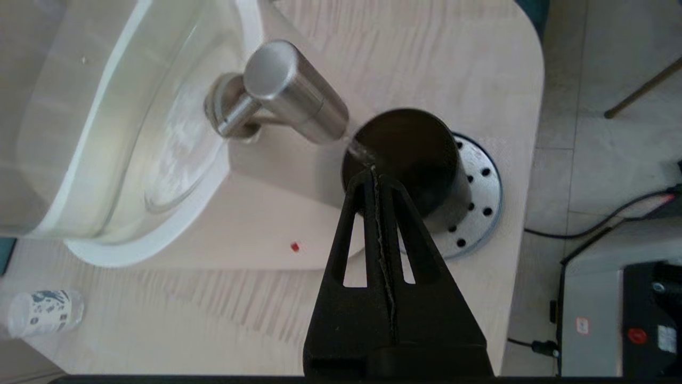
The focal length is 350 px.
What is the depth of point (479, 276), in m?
0.333
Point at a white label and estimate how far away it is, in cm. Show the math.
Location: (45, 312)
Endpoints: (42, 290), (44, 333)
Span in the image = √((44 - 42)² + (333 - 290)²) = 43 px
Real span ≈ 6.7 cm
Depth = focal length × real span / span in the image = 350 × 6.7 / 43 = 54.5 cm
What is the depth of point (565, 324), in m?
0.671
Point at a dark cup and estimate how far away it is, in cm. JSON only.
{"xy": [409, 154], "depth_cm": 21.7}
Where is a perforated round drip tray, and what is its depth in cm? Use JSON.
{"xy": [481, 187], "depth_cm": 30.3}
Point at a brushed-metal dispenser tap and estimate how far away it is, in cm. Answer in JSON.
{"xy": [292, 90], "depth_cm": 12.8}
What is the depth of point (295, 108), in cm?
13.6
